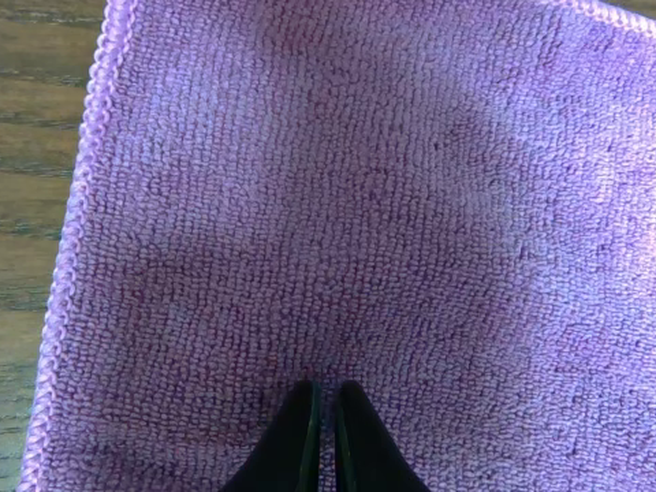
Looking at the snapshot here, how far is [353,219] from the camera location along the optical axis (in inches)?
3.89

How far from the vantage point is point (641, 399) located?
108mm

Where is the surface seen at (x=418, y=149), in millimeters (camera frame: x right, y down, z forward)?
(21, -22, 102)

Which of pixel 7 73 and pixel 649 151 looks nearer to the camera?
pixel 7 73

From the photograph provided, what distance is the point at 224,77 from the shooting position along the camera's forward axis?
0.096 metres

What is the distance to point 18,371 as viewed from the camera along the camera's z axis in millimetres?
89

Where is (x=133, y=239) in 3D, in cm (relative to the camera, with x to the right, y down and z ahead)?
(-4.0, -0.1, 9.2)

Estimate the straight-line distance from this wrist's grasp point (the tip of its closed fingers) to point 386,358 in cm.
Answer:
1.7

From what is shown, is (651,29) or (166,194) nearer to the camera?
(166,194)

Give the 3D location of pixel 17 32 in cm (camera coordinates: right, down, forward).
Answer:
(-6.5, -4.5, 9.1)

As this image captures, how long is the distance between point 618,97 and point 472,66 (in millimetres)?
39

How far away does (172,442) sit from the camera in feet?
0.299

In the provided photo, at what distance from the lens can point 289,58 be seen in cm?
9.8

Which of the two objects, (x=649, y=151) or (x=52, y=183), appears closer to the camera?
(x=52, y=183)

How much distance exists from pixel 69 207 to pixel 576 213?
0.115m

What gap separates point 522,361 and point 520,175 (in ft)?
0.143

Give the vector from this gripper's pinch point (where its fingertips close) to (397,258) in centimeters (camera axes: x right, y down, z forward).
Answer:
(1.7, -3.1, 0.5)

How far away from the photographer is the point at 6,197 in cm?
9.0

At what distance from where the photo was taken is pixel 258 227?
3.76 inches

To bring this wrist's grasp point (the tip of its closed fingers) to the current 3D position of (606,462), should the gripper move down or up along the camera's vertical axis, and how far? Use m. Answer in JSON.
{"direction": "down", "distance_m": 0.018}

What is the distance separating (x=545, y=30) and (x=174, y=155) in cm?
9.4

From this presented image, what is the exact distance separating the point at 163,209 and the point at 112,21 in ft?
0.137

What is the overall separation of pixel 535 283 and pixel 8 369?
4.57 inches

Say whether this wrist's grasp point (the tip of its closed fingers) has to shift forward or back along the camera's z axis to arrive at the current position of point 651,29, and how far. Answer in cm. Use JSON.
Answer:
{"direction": "forward", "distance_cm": 1.8}

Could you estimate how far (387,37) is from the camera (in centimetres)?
10.2
